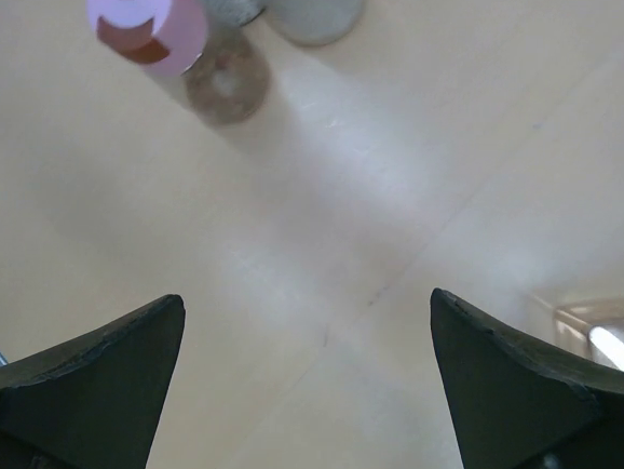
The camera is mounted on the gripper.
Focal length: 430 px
Prompt: Next: the spot at pixel column 314, row 454 or the spot at pixel column 131, row 344, which is closer to the camera? Answer in a sentence.
Response: I'd say the spot at pixel column 131, row 344.

Prompt: how far away is the spot at pixel column 208, row 345 from the camera in this shot
Tell me briefly.
Response: About 309 millimetres from the camera.

Prompt: need distance the spot at pixel column 1, row 404 to the spot at pixel column 198, row 458
Tell me briefly.
Response: Roughly 284 millimetres.

Prompt: Report the depth value at the spot at pixel column 198, row 458. Answer in a sentence.
Response: It's about 311 millimetres away.

